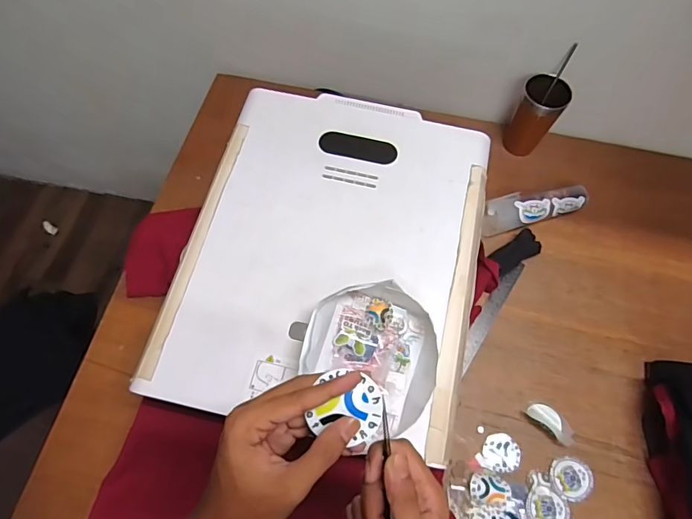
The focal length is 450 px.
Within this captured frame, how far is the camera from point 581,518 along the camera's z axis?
65.6 centimetres

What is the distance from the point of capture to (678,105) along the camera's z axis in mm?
960

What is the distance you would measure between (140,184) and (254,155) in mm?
1329

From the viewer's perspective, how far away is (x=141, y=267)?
0.772 metres

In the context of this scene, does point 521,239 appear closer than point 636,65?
Yes

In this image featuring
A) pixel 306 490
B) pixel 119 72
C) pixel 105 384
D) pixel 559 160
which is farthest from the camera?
pixel 119 72

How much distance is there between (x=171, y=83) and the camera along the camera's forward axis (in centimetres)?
172.7

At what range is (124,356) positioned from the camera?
730mm

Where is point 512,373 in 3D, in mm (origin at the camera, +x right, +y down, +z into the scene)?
(274, 188, 739)

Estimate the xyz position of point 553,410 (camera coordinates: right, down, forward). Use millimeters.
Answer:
(330, 239, 712)

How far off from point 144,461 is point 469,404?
0.487 m

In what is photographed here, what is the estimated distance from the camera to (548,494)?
0.659 metres

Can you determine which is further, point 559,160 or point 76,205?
point 76,205

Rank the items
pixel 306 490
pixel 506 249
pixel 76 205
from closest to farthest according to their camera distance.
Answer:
pixel 306 490 → pixel 506 249 → pixel 76 205

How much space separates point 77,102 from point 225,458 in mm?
1700

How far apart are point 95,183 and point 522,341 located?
5.603ft

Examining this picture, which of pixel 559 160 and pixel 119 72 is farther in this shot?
pixel 119 72

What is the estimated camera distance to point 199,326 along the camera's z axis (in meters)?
0.589

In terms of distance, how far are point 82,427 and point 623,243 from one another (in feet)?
3.162

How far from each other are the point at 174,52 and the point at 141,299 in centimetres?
127.7

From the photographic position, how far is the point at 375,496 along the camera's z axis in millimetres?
346

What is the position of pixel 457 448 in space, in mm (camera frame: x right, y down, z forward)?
(170, 289, 685)

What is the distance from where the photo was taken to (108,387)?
0.706m
